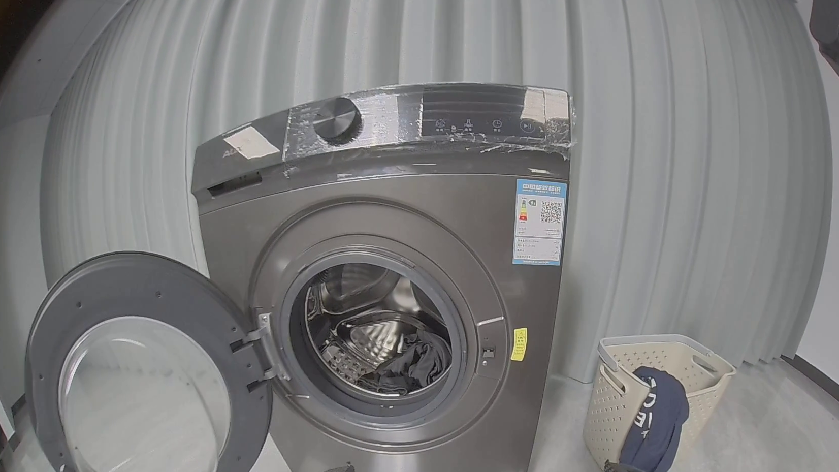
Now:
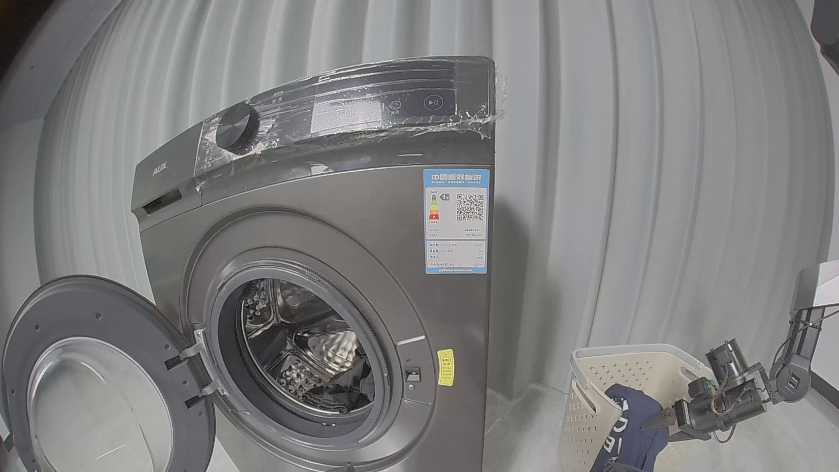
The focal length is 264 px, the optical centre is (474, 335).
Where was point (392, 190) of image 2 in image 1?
[490, 193]
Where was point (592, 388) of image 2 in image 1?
[621, 370]
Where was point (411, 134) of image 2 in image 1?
[510, 150]
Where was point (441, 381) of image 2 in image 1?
[513, 357]
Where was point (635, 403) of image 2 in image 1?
[661, 381]
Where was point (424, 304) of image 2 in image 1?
[507, 289]
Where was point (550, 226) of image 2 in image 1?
[573, 227]
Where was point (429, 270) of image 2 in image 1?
[515, 261]
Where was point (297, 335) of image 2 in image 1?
[341, 325]
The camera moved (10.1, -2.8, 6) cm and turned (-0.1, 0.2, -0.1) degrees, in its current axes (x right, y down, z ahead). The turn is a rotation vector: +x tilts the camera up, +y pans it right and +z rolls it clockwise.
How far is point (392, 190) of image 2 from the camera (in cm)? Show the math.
Match in image 1: (490, 193)
Lens distortion: too large to triangulate
Depth ~ 24.0 cm
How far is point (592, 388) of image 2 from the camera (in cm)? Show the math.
Match in image 1: (621, 370)
Lens distortion: too large to triangulate
Depth ~ 52.3 cm
